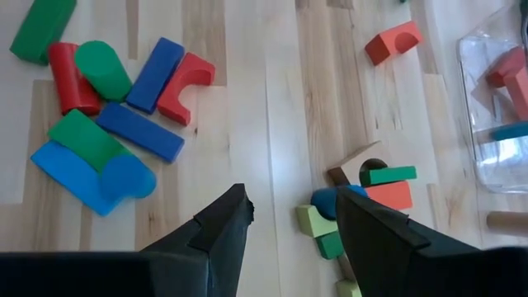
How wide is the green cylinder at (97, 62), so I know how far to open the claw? 2.9 cm
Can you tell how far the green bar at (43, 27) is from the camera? 23.9 cm
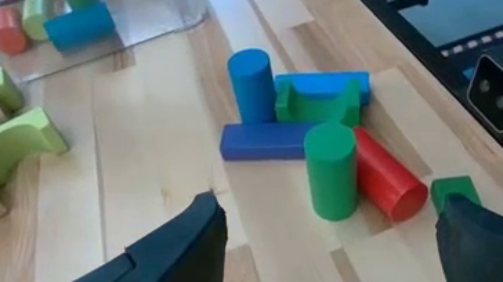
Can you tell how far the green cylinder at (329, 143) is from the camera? 24.8 cm
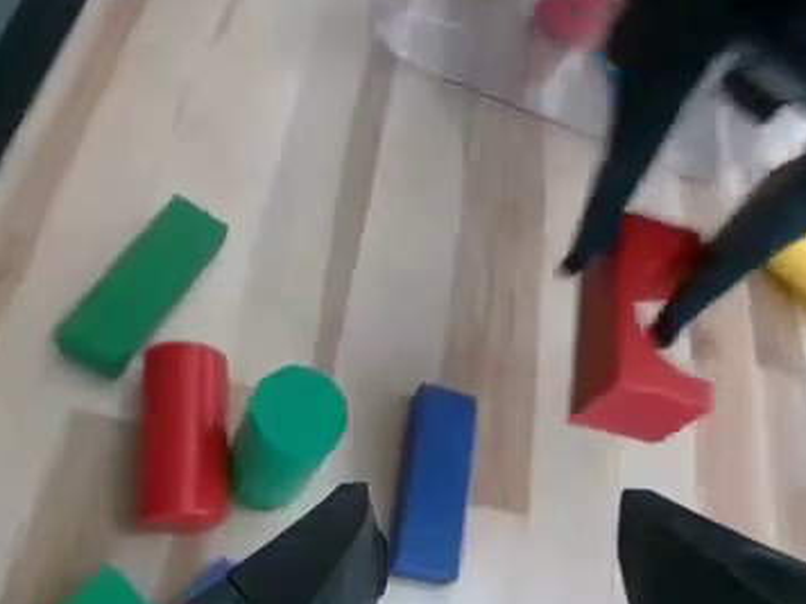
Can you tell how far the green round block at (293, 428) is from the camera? 21.7 cm
